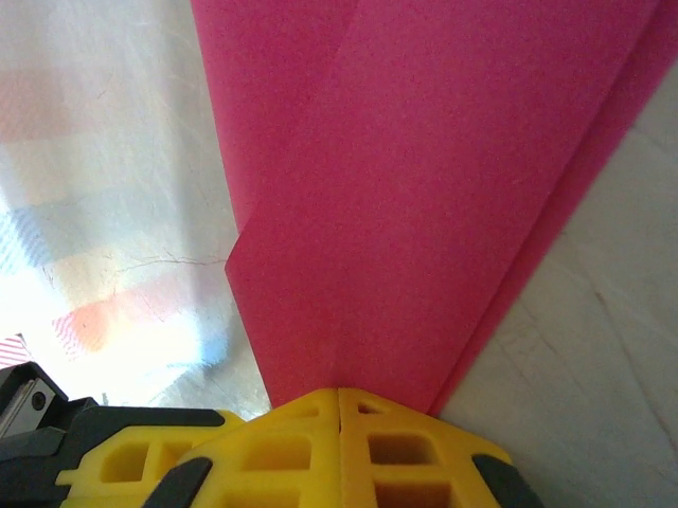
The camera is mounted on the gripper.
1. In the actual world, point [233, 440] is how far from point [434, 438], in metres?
Approx. 0.033 m
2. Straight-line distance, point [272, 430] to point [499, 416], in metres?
Approx. 0.038 m
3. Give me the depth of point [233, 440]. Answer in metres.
Approx. 0.069 m
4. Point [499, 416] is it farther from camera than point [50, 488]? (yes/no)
No
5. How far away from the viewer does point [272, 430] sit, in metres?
Approx. 0.072 m
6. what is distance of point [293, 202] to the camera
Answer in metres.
Approx. 0.077 m
